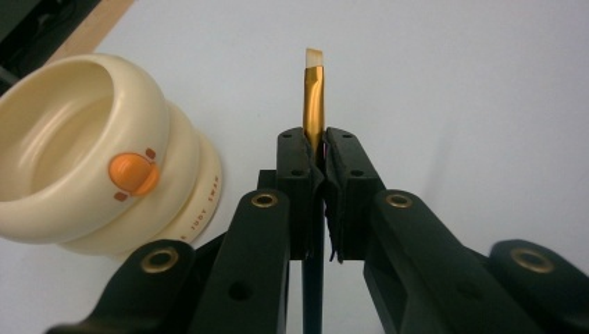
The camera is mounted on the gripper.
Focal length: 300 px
**Question:** Quick one: the spot at pixel <366, 238> or the spot at pixel <375, 46>, which is farther out from the camera?
**Answer:** the spot at pixel <375, 46>

**Question:** Please tell me the depth of the spot at pixel <229, 112> as seen from the camera. I need it in inches.
**Answer:** about 9.7 inches

**Question:** More than 6 inches between the camera and the spot at pixel <234, 208>?
**Answer:** yes

**Question:** Can you tell how far the spot at pixel <567, 29> is from the camera? I need it in inches.
**Answer:** about 8.3 inches

